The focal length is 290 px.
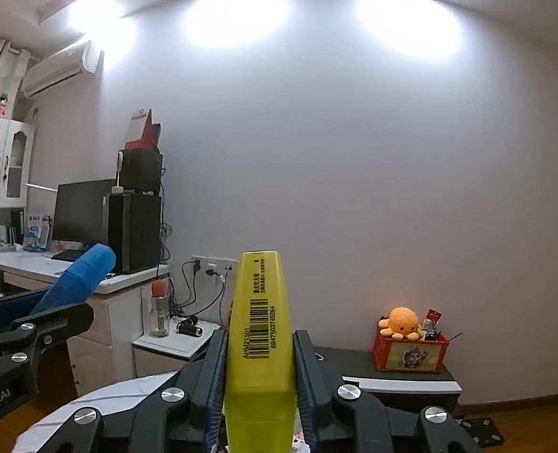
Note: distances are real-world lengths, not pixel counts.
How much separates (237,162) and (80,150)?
3.695 ft

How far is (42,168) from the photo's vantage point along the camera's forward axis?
65.00 inches

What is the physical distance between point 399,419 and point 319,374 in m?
0.029

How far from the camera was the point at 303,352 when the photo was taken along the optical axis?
0.316 ft

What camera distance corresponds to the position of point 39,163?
5.449 feet

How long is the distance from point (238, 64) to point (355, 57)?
2.044 ft

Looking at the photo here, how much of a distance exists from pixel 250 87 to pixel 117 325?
51.16 inches

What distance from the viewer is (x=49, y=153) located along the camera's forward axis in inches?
64.59

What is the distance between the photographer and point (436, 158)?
4.202 ft

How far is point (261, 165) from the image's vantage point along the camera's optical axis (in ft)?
4.592

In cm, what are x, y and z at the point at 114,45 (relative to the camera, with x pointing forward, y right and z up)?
(156.5, -112.6, 136.1)

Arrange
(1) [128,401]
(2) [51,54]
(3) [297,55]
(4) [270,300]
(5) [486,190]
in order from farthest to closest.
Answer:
(2) [51,54] > (3) [297,55] > (5) [486,190] > (1) [128,401] > (4) [270,300]

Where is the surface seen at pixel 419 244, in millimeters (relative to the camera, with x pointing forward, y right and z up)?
(1294, 676, -70)

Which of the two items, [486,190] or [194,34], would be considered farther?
[194,34]

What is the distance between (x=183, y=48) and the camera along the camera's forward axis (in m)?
1.473

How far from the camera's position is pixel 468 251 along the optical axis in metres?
1.255

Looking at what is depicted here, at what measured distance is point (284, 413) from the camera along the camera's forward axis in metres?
0.087

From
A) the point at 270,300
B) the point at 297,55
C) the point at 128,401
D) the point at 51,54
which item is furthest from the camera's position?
the point at 51,54

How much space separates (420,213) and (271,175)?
73.9cm

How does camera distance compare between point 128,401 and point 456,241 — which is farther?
point 456,241

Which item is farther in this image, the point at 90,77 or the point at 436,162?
the point at 90,77

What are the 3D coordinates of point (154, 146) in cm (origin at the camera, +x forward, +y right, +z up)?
(131.8, -60.0, 41.3)

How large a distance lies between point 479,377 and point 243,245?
5.075 ft
